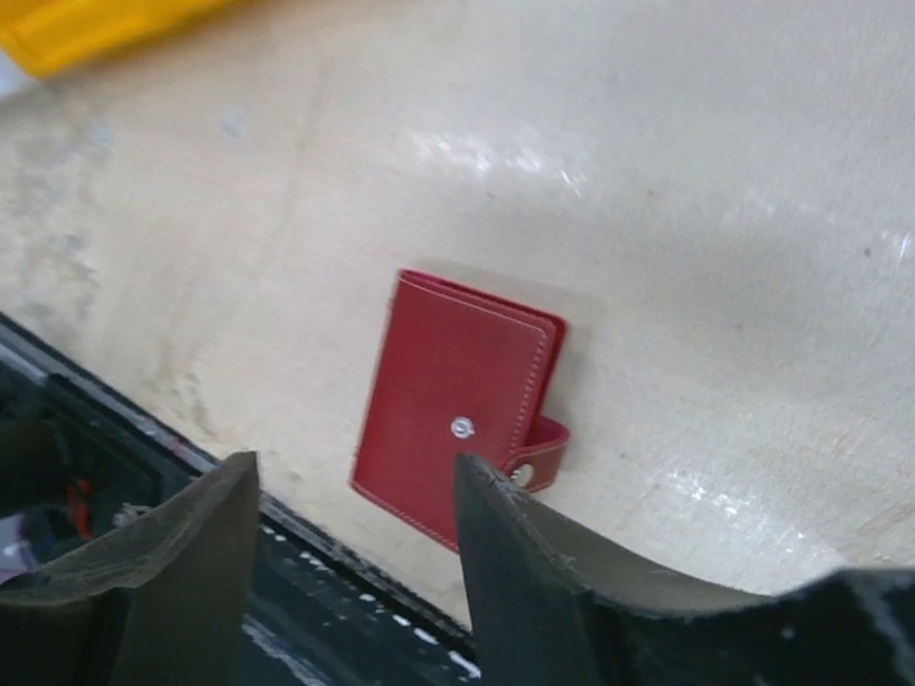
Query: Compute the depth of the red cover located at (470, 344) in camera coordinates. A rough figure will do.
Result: About 25 cm.
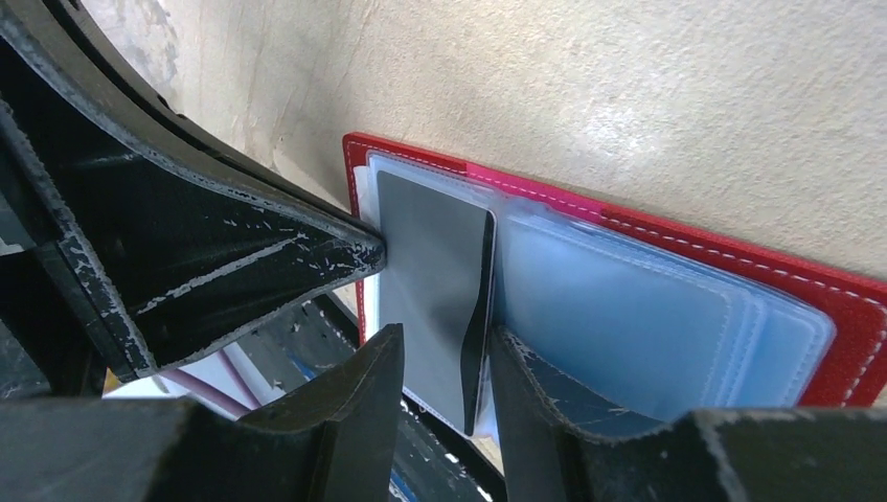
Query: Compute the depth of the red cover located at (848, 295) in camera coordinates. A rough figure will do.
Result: About 8 cm.
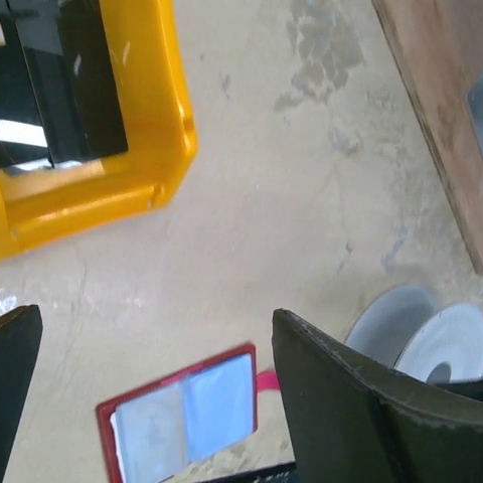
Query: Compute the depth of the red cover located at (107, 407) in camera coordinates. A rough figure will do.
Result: About 35 cm.
